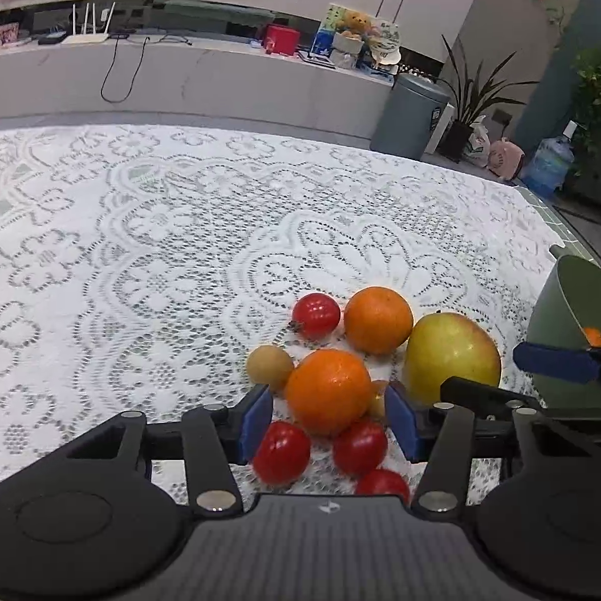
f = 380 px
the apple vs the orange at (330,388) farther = The apple
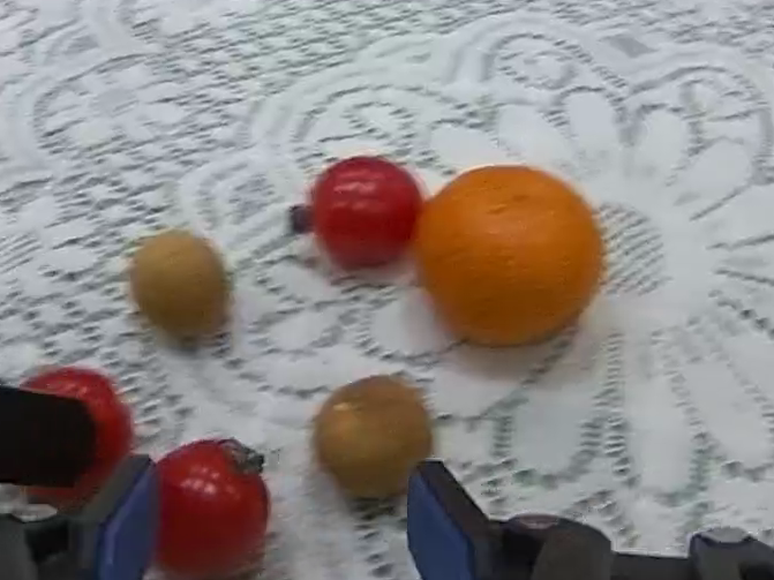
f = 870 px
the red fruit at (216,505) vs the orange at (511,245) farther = The orange
